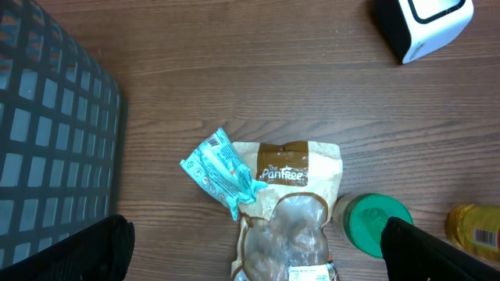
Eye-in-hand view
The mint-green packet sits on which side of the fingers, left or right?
Left.
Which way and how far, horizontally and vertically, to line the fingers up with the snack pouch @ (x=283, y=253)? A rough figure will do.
Right 4 centimetres, down 19 centimetres.
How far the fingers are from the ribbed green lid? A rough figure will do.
22 centimetres.
